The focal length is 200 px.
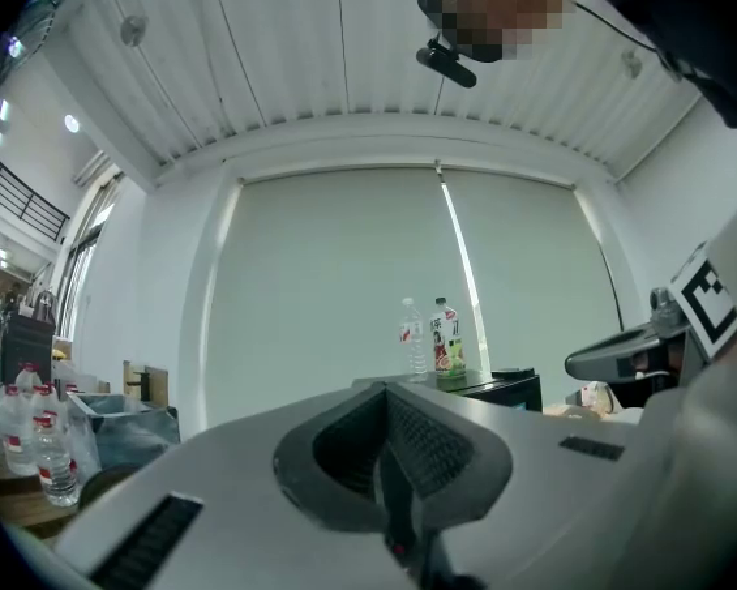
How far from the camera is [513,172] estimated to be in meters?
1.417

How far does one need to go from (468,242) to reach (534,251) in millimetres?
581

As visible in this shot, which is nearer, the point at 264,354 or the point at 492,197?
the point at 264,354

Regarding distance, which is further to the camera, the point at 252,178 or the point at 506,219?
the point at 252,178

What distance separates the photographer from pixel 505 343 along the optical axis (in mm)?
1057

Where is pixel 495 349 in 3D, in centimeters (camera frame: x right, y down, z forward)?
(76.3, 33.8, 105.3)

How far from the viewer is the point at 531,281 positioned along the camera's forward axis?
1.158 meters

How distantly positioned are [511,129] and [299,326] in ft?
8.272

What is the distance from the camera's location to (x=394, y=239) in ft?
4.169

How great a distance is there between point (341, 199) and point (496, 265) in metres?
1.221

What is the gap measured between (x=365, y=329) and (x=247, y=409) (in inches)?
34.38

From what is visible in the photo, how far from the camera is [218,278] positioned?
4.067ft

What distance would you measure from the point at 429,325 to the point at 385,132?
1518mm

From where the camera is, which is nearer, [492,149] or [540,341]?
[540,341]

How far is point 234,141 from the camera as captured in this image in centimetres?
129.7

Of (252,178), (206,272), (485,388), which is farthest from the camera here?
(252,178)

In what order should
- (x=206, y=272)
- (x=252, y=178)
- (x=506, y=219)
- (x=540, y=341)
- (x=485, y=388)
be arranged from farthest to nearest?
(x=252, y=178) → (x=506, y=219) → (x=206, y=272) → (x=540, y=341) → (x=485, y=388)

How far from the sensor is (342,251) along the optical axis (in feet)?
4.126

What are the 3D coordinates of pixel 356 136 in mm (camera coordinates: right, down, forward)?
(-109, -1271, 1319)

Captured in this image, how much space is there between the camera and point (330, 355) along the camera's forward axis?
108.1 cm

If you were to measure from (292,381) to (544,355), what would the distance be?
159.8cm

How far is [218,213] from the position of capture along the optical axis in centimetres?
126.3

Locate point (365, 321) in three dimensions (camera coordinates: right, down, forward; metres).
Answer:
(-0.016, 0.154, 1.127)
